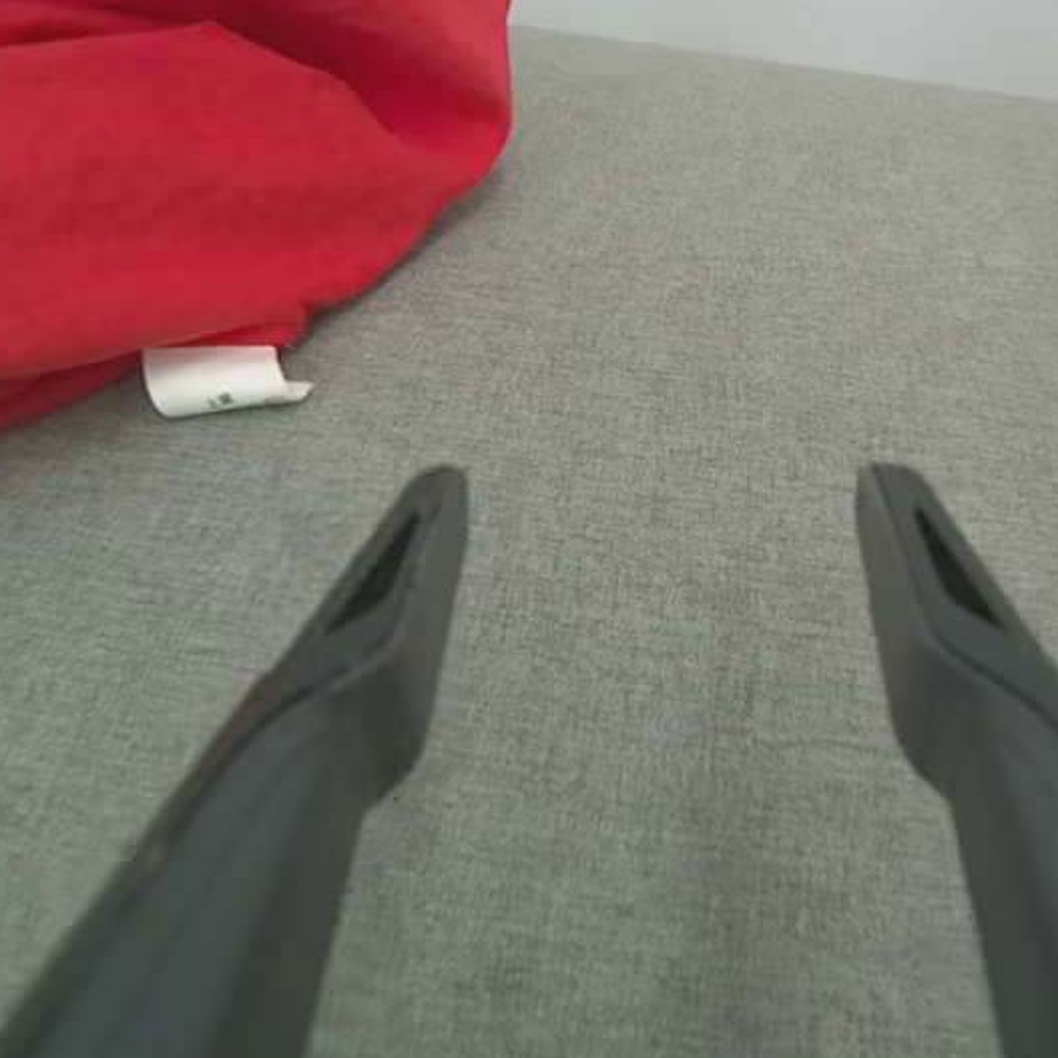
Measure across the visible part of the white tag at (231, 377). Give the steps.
True span ≈ 2.7 cm
Edge pixels: (144, 386), (284, 373)
Span in the image = √((284 − 144)² + (386 − 373)²) = 141 px
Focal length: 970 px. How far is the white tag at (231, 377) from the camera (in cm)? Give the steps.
Depth = focal length × true span ÷ span in the image = 970 × 2.7 ÷ 141 = 18.6 cm
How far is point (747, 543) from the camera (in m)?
0.184
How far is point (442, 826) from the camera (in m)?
0.147
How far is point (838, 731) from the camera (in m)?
0.161
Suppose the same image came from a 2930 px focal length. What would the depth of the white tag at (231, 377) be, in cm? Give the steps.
Depth = focal length × true span ÷ span in the image = 2930 × 2.7 ÷ 141 = 56.1 cm
